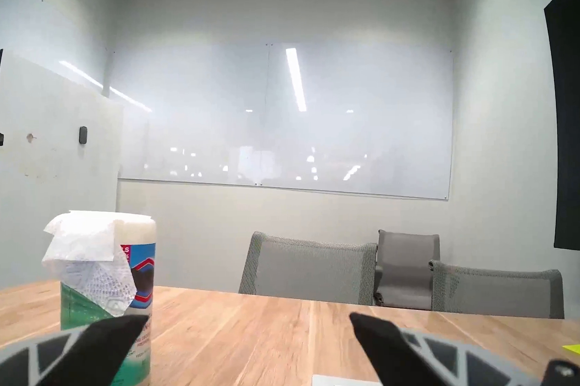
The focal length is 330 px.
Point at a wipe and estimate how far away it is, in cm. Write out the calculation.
Location: (83, 256)
Edge pixels: (52, 274), (125, 256)
Apparent size = √((125 − 52)² + (274 − 256)²) = 75 px
True size ≈ 7.7 cm
Distance = focal length × true size / apparent size = 330 × 7.7 / 75 = 33.9 cm
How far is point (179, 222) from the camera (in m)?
2.897
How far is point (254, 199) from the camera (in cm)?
276.0
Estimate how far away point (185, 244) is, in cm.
289.1
